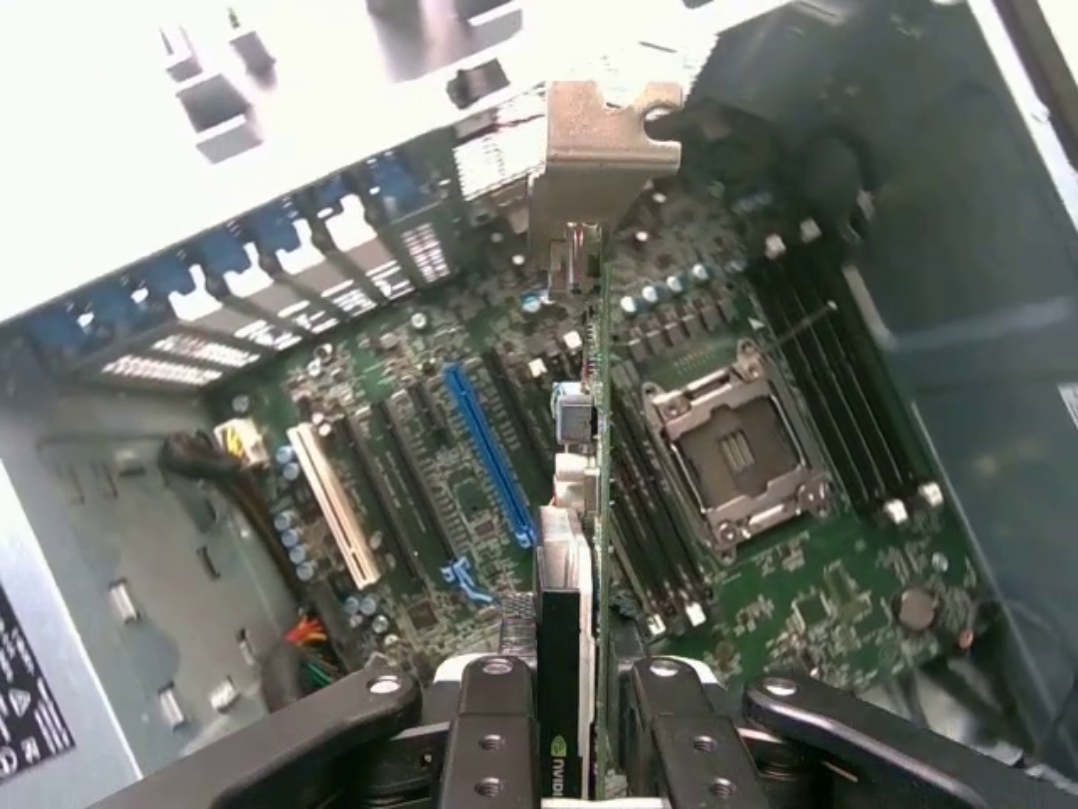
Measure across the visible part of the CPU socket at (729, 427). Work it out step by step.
Real size ≈ 8.4 cm
Opposite edges: (704, 376), (777, 522)
Size in the image = sqrt((777 - 704)^2 + (522 - 376)^2) = 163 px
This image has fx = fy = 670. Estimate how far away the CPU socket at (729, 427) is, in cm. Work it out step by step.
Depth = focal length * real size / size in the image = 670 * 8.4 / 163 = 34.5 cm
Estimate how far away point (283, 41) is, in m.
0.359
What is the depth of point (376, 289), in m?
0.305
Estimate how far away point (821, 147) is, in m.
0.315
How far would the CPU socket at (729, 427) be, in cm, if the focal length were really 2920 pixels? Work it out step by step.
Depth = focal length * real size / size in the image = 2920 * 8.4 / 163 = 150.5 cm
